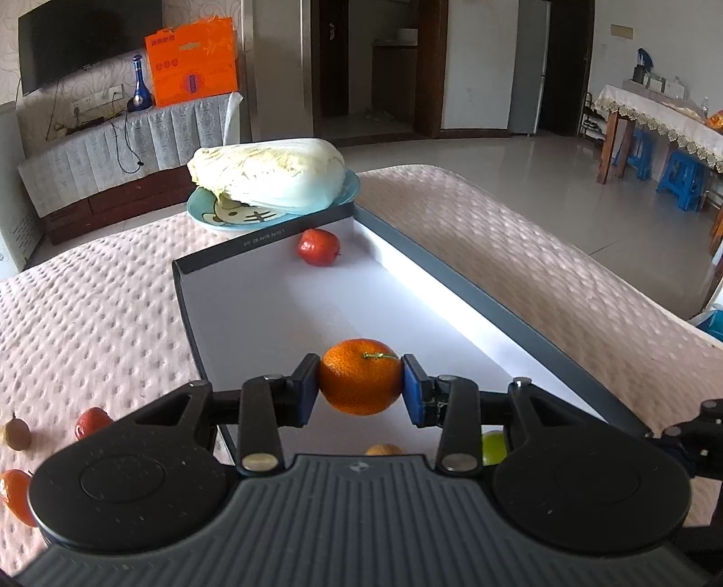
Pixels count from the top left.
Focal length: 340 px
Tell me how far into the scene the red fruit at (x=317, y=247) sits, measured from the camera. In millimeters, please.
About 281 millimeters.

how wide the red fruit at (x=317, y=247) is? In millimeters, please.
My estimate is 36 millimeters.

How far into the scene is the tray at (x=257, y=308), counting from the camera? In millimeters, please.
255 millimeters or so.

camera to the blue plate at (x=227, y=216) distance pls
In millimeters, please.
The camera is 378 millimeters from the blue plate at (x=227, y=216).

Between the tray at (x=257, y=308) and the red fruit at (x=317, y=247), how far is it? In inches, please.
They're about 2.8 inches apart.

